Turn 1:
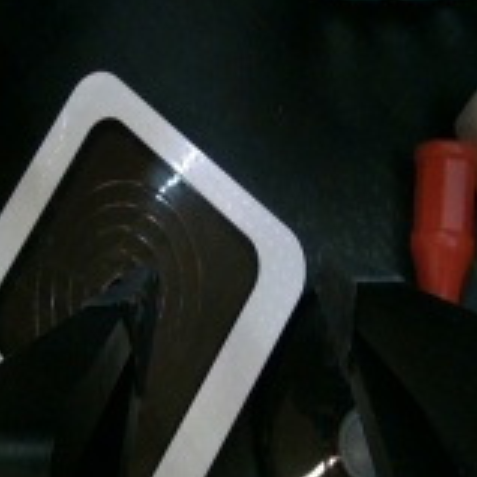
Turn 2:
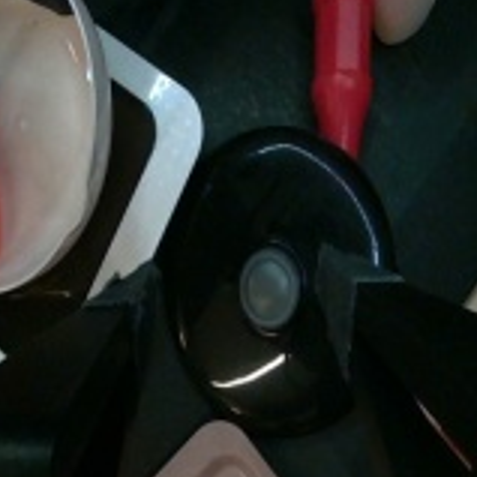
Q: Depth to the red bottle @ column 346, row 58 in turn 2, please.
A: About 23.3cm
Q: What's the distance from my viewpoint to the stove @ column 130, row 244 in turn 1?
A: About 25.2cm
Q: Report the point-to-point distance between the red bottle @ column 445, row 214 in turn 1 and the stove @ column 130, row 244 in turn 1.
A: About 16.3cm
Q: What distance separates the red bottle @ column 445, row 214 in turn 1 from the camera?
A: About 24.0cm
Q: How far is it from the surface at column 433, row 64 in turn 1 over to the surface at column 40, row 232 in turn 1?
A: About 24.2cm
